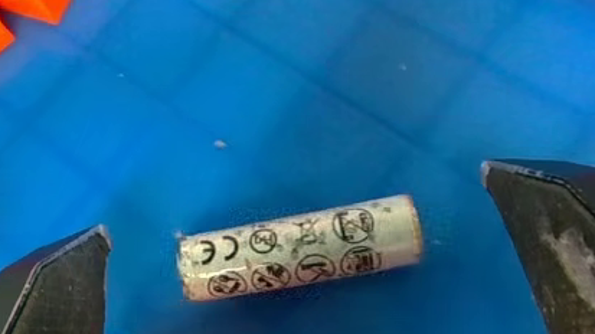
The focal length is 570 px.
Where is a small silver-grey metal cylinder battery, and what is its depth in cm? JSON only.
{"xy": [297, 248], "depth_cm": 11.3}
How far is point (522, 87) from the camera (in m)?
0.132
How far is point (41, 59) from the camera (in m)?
0.152
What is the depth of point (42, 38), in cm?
15.4
